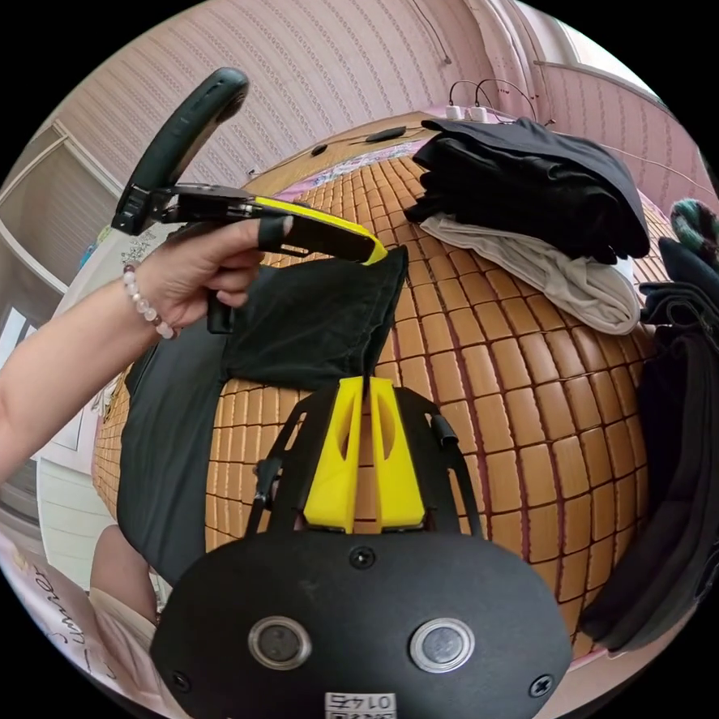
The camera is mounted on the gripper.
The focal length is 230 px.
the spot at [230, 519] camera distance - 15.3 cm
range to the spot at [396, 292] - 18.9 cm
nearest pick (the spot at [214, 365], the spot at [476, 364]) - the spot at [476, 364]
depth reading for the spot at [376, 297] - 19.3 cm
